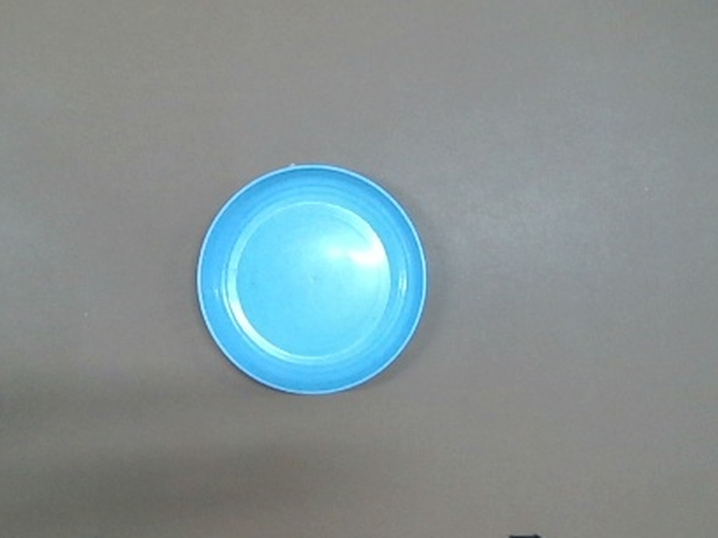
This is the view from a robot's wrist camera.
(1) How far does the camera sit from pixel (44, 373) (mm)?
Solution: 611 millimeters
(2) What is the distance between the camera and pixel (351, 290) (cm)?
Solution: 60.3 centimeters
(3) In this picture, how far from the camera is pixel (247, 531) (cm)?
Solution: 60.4 centimeters
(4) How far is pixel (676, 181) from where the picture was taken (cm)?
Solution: 60.7 centimeters
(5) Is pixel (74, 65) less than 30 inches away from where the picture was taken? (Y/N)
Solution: Y
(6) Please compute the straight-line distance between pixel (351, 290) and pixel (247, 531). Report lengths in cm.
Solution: 23.8 centimeters
